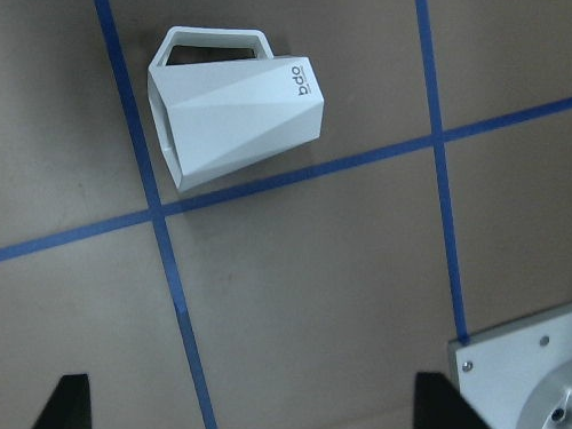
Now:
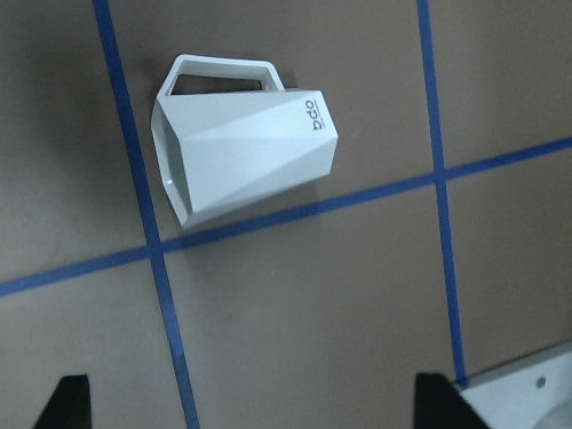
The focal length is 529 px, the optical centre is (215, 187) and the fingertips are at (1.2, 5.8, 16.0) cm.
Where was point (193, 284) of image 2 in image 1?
[194, 245]
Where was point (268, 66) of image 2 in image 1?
[258, 35]
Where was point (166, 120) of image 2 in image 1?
[157, 89]
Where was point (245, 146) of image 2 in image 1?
[232, 112]
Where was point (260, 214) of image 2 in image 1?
[257, 178]
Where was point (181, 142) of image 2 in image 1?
[168, 110]
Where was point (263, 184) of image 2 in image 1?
[252, 148]
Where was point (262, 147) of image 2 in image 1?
[249, 112]
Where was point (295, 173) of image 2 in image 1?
[284, 137]
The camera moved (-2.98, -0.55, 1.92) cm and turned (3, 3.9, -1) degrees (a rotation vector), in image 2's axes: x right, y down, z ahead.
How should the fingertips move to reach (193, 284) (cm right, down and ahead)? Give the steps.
Same point in image 1: (194, 245)
Lens distortion: small
With the camera's turn undone = (194, 245) rotated by (-3, -3.9, 1) degrees = (156, 273)
Parallax in x = 156 - 193 = -37 px
Pixels from centre = 156 - 215 = -59 px
Depth = (focal length × move right - pixels from centre × move ahead) / parallax = (529 × (-2.98) - (-59) × 1.92) / (-37) = (-1576.42 - (-113.28)) / (-37) = -1463.14 / (-37) = 39.5 cm
Right of the camera = (x - centre x) × depth / focal length = (193 - 215) × 39.5 / 529 = -1.6 cm
Down from the camera = (y - centre y) × depth / focal length = (284 - 187) × 39.5 / 529 = 7.2 cm
From the fingertips = (right, down, depth) - fingertips = (-1.6, 7.2, 39.5) - (1.2, 5.8, 16.0) = (-2.8, 1.4, 23.5) cm
Is that point where the fingertips would close? no
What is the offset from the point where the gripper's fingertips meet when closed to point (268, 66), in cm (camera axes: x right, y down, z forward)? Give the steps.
Same point in image 1: (258, 35)
Lens distortion: small
With the camera's turn undone = (258, 35) rotated by (-3, -3.9, 1) degrees = (224, 65)
Parallax in x = 224 - 268 = -44 px
Pixels from centre = 224 - 215 = 9 px
Depth = (focal length × move right - pixels from centre × move ahead) / parallax = (529 × (-2.98) - 9 × 1.92) / (-44) = (-1576.42 - 17.28) / (-44) = -1593.7 / (-44) = 36.2 cm
Right of the camera = (x - centre x) × depth / focal length = (268 - 215) × 36.2 / 529 = 3.6 cm
Down from the camera = (y - centre y) × depth / focal length = (66 - 187) × 36.2 / 529 = -8.3 cm
From the fingertips = (right, down, depth) - fingertips = (3.6, -8.3, 36.2) - (1.2, 5.8, 16.0) = (2.4, -14.1, 20.2) cm
Is that point where the fingertips would close? no
